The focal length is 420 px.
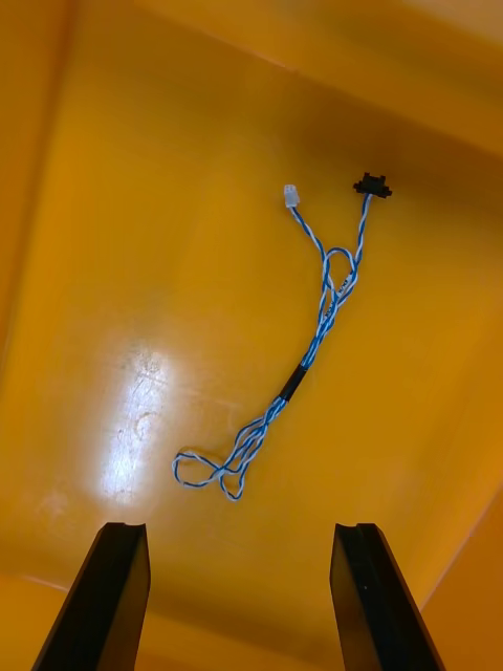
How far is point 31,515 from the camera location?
0.23 metres

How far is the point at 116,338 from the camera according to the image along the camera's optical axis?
0.656ft

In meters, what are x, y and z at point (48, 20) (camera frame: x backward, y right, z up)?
(-0.153, -0.073, 0.118)

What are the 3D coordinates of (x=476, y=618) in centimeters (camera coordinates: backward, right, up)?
(-20.9, 12.0, -14.5)

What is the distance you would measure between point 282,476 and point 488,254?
14.7cm

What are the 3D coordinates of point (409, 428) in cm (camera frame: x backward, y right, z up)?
(-20.8, 8.4, -4.7)

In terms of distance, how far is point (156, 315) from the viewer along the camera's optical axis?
19.6 centimetres

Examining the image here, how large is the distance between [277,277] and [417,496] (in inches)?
5.53

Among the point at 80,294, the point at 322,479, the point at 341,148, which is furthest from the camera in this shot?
the point at 322,479

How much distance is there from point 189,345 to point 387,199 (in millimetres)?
111

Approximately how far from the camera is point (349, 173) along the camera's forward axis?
0.575 feet

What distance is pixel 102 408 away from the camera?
0.21 meters

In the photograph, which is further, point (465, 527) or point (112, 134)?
point (465, 527)

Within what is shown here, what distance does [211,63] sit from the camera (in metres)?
0.17

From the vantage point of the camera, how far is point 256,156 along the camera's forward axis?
17.5 centimetres

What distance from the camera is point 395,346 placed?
0.20m

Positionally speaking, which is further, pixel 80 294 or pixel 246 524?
pixel 246 524

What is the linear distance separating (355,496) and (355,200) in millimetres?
151

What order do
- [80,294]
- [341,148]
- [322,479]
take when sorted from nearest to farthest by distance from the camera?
[341,148] < [80,294] < [322,479]

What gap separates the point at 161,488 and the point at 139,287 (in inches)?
4.32

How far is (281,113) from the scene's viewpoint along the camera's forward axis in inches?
6.68

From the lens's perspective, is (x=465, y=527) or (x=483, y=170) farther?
(x=465, y=527)

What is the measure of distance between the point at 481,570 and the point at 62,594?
0.24 meters
